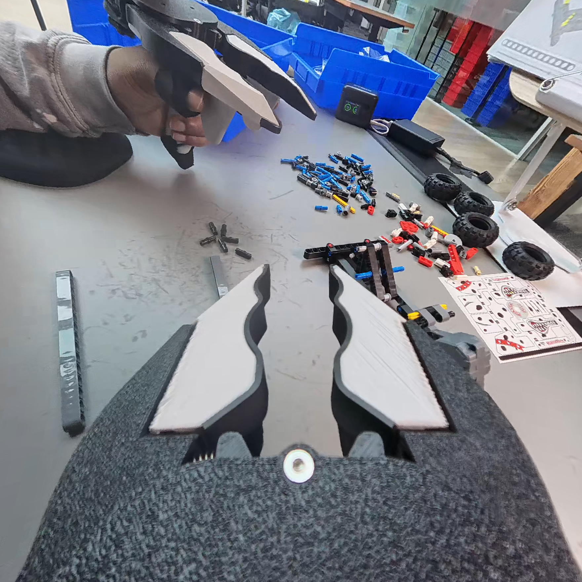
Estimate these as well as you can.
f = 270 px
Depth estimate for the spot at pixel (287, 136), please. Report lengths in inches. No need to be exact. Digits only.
18
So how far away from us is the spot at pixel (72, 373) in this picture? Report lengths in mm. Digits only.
163
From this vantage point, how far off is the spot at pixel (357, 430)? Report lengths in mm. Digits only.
71
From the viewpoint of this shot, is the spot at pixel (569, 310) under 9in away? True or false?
False.
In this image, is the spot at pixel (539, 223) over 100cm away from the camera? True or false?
True.
